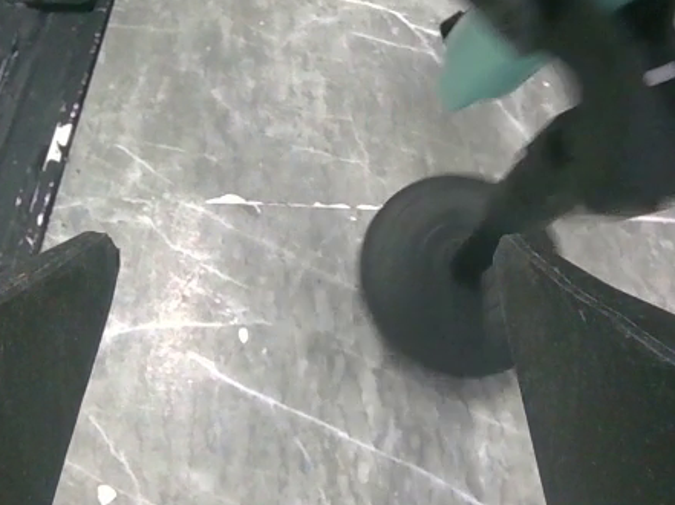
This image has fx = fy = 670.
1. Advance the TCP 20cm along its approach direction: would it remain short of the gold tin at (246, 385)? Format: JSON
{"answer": null}
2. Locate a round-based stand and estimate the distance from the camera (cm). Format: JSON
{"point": [429, 273], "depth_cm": 36.2}
